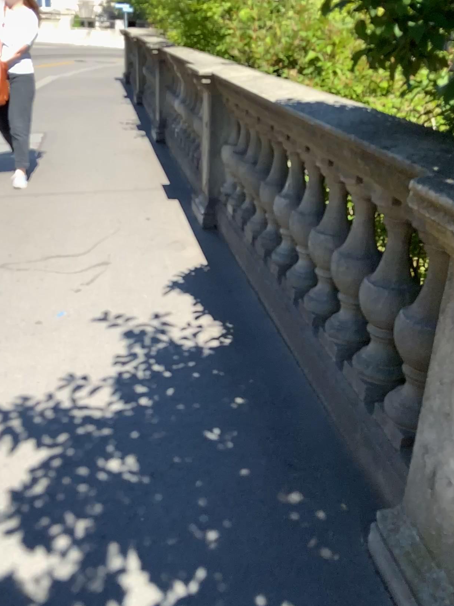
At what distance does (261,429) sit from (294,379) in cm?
36

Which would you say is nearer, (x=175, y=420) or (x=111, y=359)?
(x=175, y=420)

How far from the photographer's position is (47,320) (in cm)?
284

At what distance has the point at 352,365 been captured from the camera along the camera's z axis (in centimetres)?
209

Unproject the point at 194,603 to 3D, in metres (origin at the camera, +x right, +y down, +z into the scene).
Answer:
(-0.08, 0.77, 1.51)

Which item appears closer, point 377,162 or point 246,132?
point 377,162

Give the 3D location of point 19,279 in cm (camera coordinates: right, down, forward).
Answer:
(-117, -13, 326)

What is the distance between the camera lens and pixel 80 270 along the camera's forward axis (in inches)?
133

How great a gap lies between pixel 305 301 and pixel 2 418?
4.32 feet

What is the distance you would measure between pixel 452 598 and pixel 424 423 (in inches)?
15.0

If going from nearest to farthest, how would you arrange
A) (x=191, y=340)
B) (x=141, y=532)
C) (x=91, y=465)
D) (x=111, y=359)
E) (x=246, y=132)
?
(x=141, y=532) → (x=91, y=465) → (x=111, y=359) → (x=191, y=340) → (x=246, y=132)

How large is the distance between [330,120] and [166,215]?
2490 mm

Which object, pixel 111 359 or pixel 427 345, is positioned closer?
pixel 427 345

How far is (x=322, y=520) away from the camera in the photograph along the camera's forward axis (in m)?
1.77

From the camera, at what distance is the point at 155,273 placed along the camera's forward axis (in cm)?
338

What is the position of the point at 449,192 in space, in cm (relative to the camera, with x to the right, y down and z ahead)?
(44, -22, 116)

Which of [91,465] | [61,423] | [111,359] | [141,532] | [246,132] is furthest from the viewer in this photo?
[246,132]

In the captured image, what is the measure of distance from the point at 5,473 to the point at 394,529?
47.9 inches

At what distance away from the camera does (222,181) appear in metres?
3.92

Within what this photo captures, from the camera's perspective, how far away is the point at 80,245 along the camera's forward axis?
3.71 m

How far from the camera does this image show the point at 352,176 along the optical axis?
6.35ft

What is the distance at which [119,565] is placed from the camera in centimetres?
161

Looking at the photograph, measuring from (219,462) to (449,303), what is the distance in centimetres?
101
